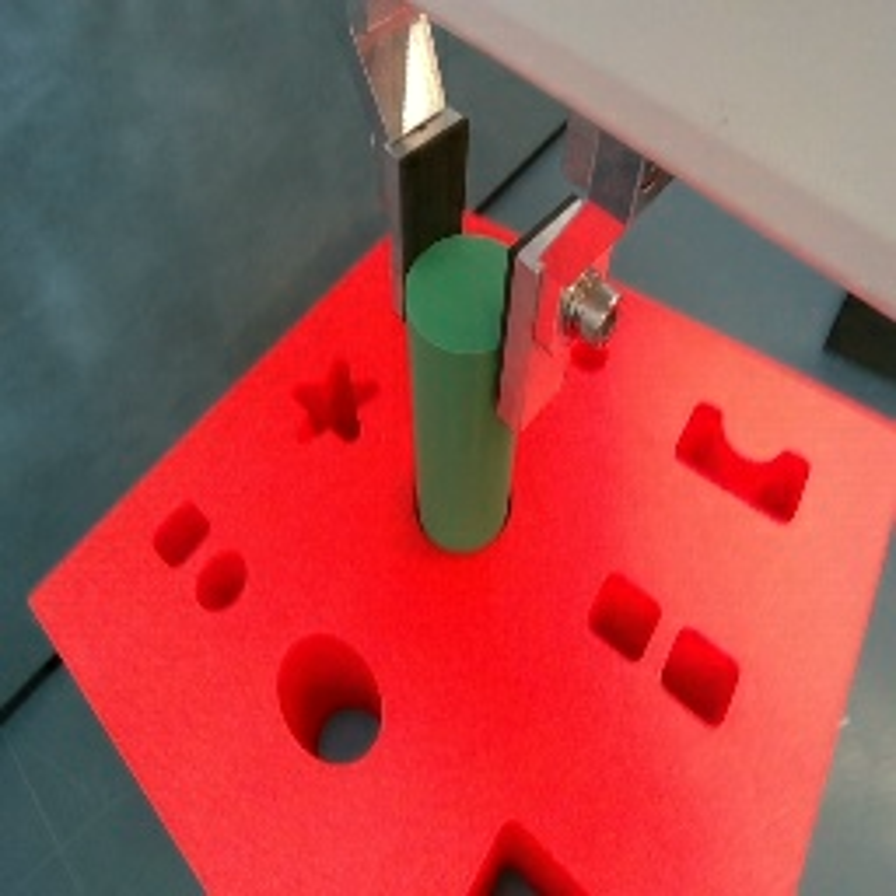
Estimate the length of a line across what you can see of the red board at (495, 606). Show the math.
True size ≈ 25.8 cm
Endpoints: (95, 530), (852, 675)
Size in the image = √((852 - 95)² + (675 - 530)²) = 771 px
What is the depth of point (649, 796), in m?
0.148
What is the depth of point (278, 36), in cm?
30.4
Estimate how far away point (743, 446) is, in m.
0.201
